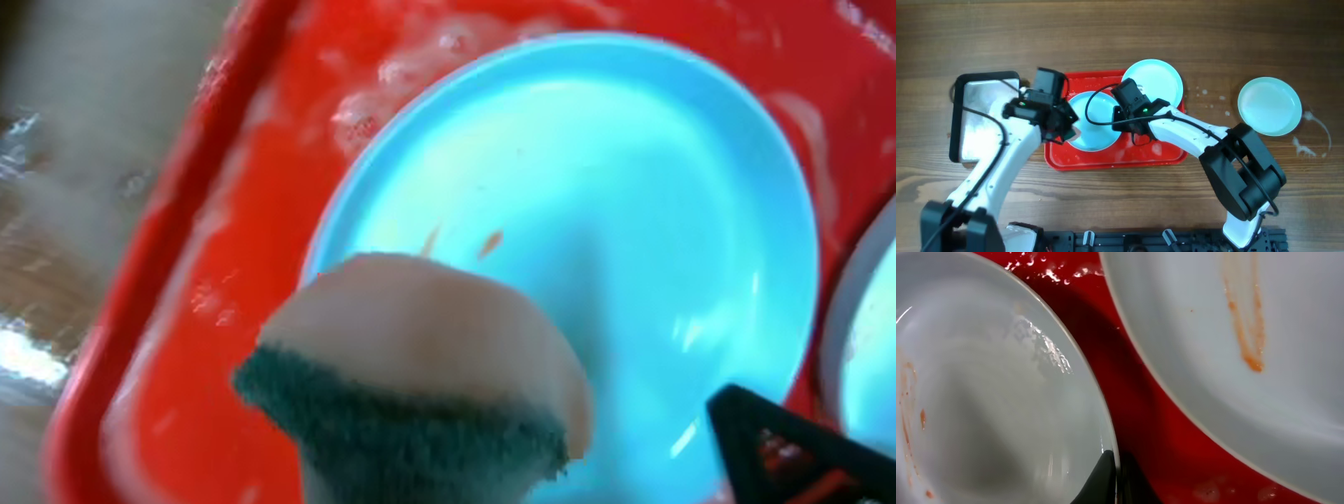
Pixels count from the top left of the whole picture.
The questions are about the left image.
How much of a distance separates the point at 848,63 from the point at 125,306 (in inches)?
10.38

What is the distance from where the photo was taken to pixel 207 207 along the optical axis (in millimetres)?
161

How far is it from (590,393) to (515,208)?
7.9 centimetres

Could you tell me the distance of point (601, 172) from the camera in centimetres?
19.0

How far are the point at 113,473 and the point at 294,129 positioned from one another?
12.7 centimetres

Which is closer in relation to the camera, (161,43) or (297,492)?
(161,43)

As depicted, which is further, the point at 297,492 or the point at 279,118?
the point at 297,492

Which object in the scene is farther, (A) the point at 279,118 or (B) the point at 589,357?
(B) the point at 589,357

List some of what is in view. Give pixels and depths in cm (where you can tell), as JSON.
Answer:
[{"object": "sponge", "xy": [416, 378]}, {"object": "tray floor", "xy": [242, 287], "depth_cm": 17.0}]

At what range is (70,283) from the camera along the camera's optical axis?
160 mm

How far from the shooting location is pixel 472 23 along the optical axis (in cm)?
17.0

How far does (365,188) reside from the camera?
0.556ft

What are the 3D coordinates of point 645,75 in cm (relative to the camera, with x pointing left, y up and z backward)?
(-6.6, 5.9, -18.2)

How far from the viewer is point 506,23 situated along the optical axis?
6.79 inches

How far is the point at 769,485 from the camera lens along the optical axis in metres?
0.19

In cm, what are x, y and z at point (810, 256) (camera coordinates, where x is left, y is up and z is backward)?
(-13.9, -0.2, -21.1)

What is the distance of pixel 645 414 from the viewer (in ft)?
0.72

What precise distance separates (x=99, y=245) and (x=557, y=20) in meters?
0.16
